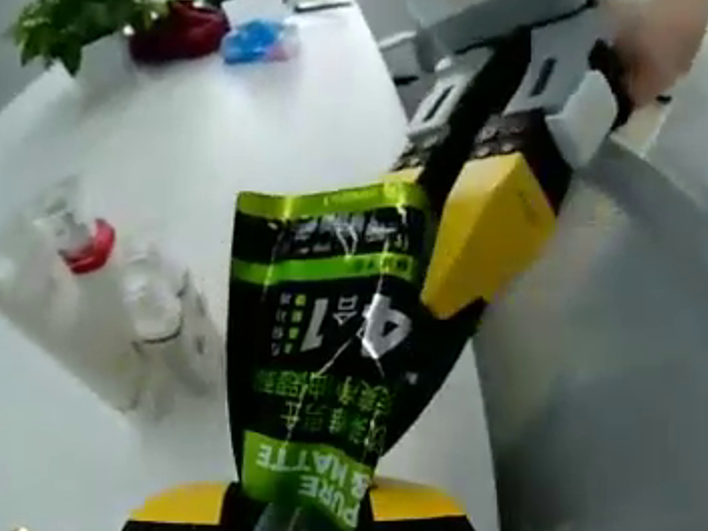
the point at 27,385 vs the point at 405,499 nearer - the point at 405,499
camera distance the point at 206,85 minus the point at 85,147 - 9 centimetres
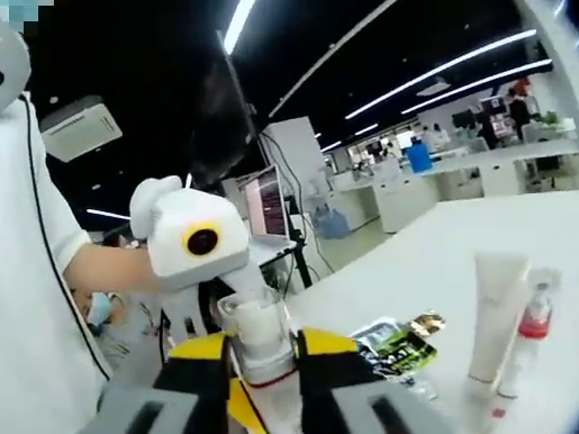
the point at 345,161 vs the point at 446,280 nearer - the point at 446,280
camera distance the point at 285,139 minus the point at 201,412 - 466 centimetres
